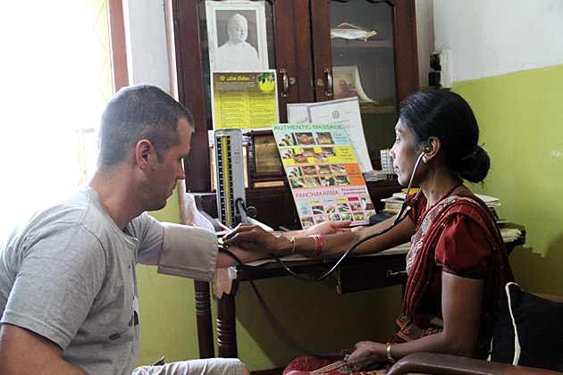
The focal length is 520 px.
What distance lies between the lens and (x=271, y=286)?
2520 millimetres

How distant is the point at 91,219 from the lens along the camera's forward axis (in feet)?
3.02

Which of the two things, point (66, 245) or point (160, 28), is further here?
point (160, 28)

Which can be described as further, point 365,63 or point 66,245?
point 365,63

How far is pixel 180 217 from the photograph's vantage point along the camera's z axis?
2.28m

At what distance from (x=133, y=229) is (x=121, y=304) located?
1.04 feet

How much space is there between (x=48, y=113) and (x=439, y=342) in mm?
1805

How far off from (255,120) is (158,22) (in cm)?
67

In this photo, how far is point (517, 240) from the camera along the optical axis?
1.72 meters

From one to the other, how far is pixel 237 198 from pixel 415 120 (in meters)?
0.68

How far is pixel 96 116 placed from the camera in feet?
7.49

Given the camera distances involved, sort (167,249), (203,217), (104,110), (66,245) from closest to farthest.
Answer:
(66,245) < (104,110) < (167,249) < (203,217)

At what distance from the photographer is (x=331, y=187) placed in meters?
1.92

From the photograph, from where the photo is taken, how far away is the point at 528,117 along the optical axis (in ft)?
6.49

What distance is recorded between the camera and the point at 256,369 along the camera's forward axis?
2.55 m

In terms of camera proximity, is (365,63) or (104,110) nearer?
(104,110)

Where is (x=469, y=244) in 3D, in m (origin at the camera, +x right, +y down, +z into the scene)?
(0.42, 0.13, 1.15)

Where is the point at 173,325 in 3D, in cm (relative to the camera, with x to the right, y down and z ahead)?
(-51, 65, 242)

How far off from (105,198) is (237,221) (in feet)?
2.50

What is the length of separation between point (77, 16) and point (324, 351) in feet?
6.44

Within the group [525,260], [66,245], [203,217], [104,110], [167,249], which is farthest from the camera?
[525,260]

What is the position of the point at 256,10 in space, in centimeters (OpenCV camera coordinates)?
(-10, -69, 202)

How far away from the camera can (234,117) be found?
6.61 feet
